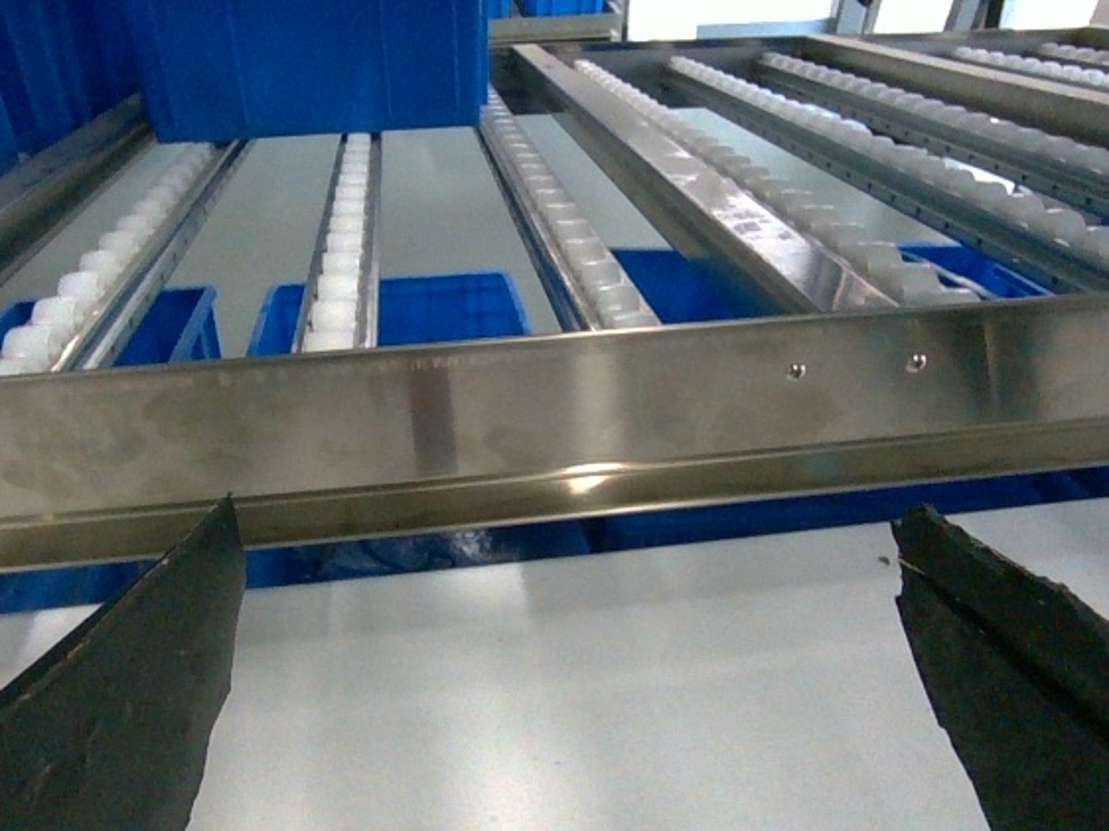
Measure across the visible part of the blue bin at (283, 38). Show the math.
Real span ≈ 30.9 cm
Endpoints: (135, 43), (486, 32)
Span in the image = √((486 − 135)² + (43 − 32)²) = 351 px
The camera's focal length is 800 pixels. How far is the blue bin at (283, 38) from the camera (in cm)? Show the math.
Depth = focal length × real span / span in the image = 800 × 30.9 / 351 = 70.4 cm
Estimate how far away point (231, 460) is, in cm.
32.1
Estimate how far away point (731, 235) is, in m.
0.431
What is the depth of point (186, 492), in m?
0.326
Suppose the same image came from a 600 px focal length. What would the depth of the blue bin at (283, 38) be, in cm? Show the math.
Depth = focal length × real span / span in the image = 600 × 30.9 / 351 = 52.8 cm
